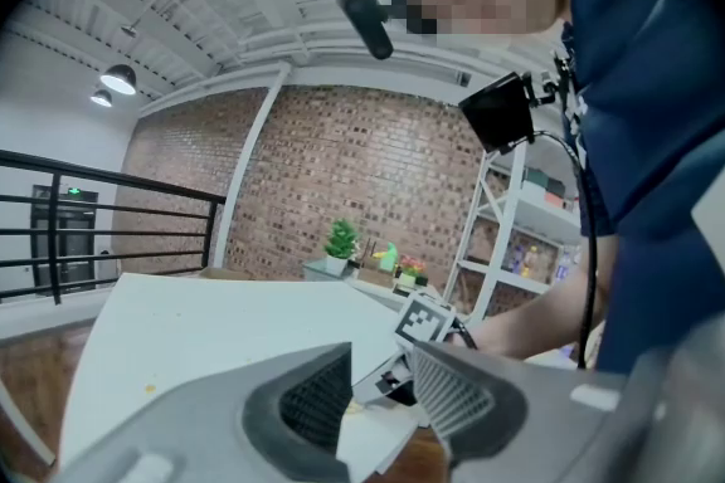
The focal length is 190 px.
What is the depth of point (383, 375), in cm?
22.8
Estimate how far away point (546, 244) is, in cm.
131.9
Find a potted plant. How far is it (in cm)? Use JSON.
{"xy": [340, 244], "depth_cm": 89.7}
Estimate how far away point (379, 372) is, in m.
0.230
